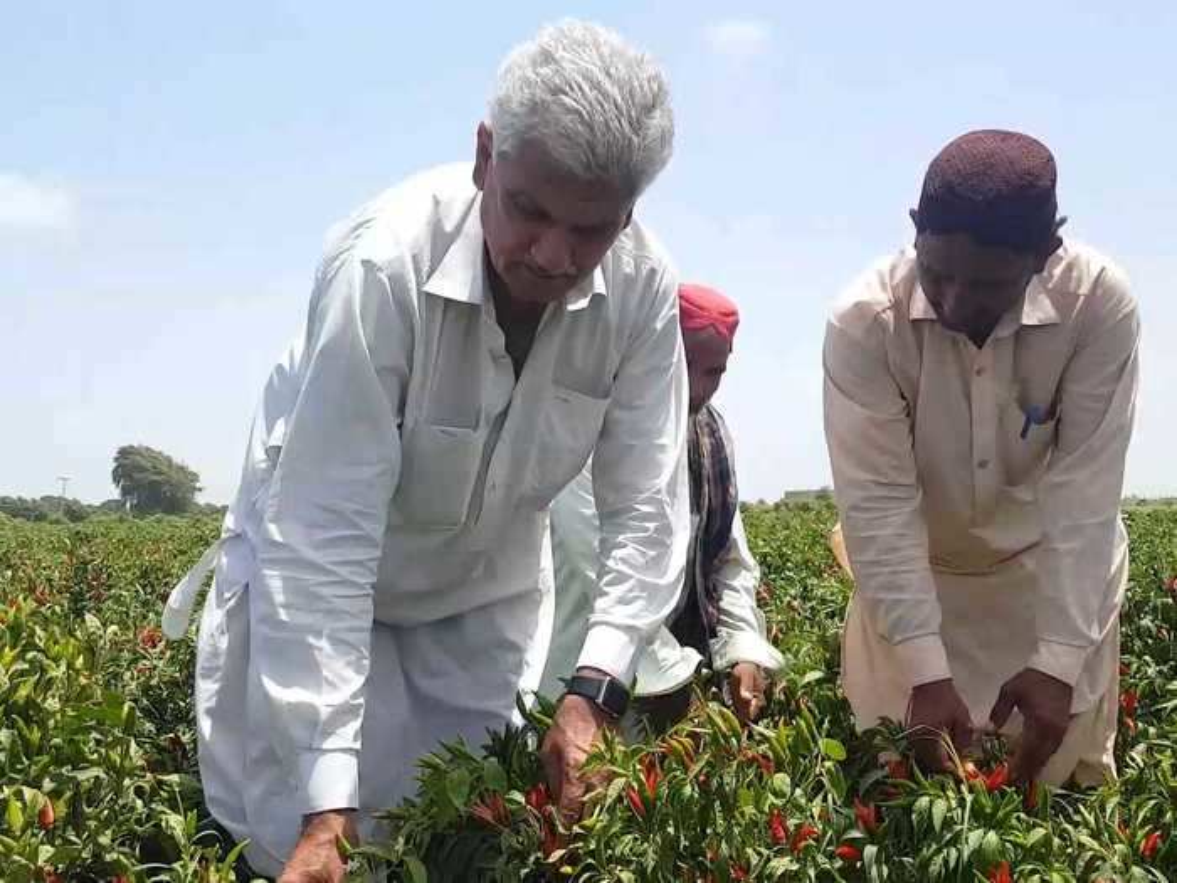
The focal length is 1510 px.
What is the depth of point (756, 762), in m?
2.484
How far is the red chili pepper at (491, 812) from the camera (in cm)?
236.7
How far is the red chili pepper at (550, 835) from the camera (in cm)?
232.6
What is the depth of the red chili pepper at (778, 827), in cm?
228.1
